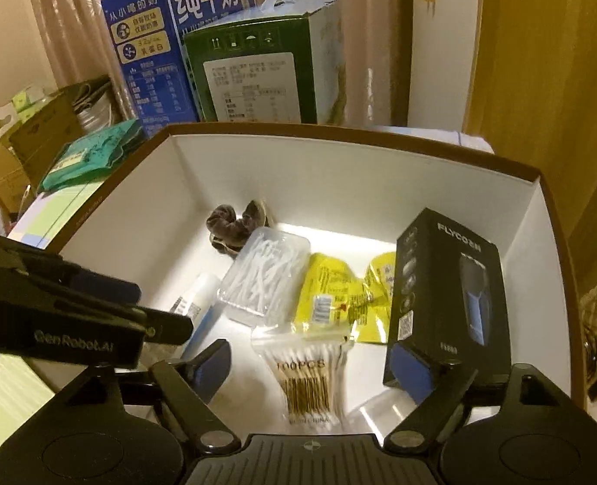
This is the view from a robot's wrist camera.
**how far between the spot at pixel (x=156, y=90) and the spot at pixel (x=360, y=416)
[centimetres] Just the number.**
38.1

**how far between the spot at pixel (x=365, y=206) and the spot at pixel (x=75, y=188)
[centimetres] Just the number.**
50.6

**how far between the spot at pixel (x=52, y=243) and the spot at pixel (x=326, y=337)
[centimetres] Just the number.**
22.6

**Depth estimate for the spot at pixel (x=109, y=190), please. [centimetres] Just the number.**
24.7

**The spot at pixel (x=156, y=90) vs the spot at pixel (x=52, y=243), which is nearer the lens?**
spot at pixel (x=52, y=243)

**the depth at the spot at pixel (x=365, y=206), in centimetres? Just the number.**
28.2

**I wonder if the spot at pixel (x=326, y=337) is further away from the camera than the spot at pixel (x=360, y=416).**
Yes.

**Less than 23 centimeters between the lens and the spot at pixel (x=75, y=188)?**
No.

